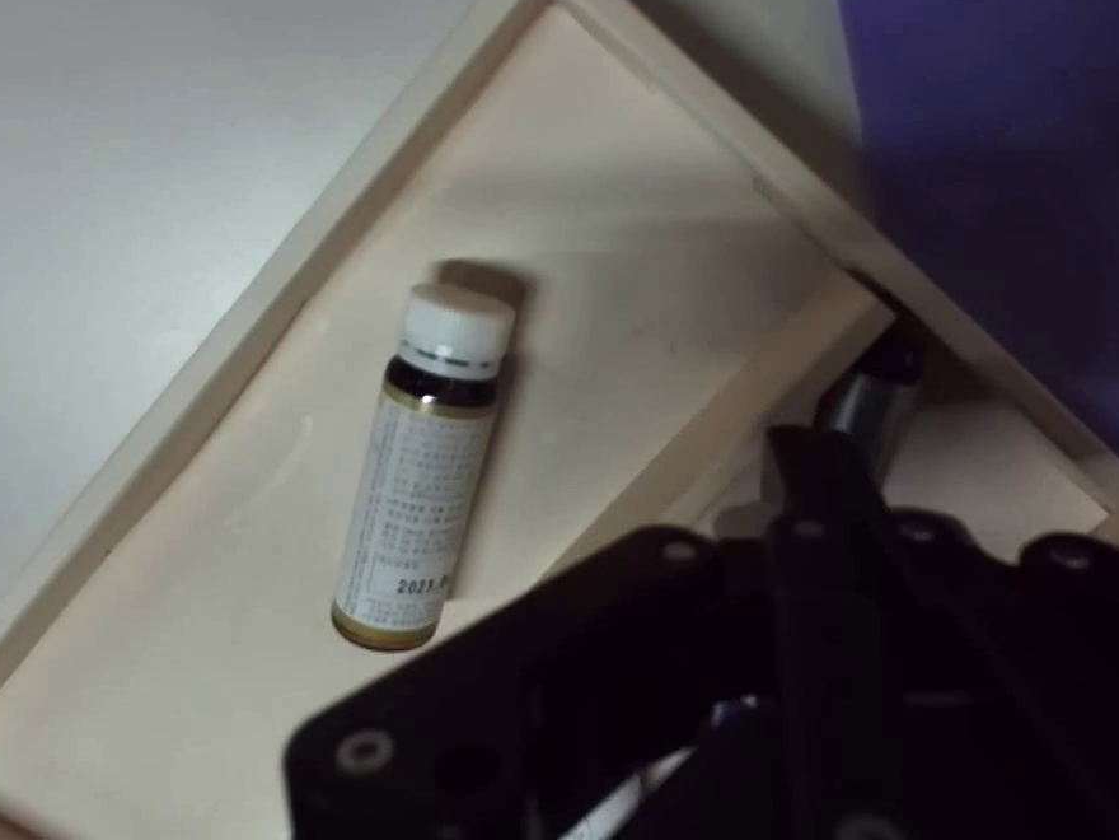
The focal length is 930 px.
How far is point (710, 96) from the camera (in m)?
0.179
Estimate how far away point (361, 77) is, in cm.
18.7
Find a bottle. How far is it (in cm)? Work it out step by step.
Pixel: (438, 402)
Opposite edges: (379, 648), (464, 289)
Size in the image = √((464 − 379)² + (648 − 289)²) = 369 px
True size ≈ 7.9 cm
Depth = focal length × true size / size in the image = 930 × 7.9 / 369 = 19.9 cm
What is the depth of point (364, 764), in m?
0.084
